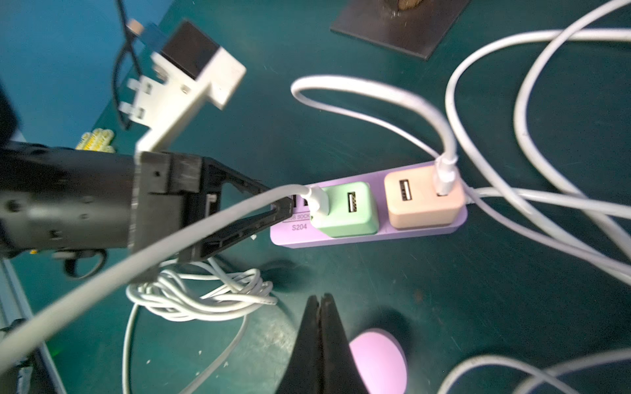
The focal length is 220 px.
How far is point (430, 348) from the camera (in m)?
0.16
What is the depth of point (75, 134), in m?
0.48
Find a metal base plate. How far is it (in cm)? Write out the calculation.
Position in the image: (410, 32)
Edge pixels: (331, 30), (448, 30)
Apparent size = 448 - 331 = 117 px
True size ≈ 14.0 cm
Depth = focal length * true size / apparent size = 220 * 14.0 / 117 = 26.3 cm
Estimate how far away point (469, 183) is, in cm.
18.8
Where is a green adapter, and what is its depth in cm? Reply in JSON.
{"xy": [351, 219], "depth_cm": 13.8}
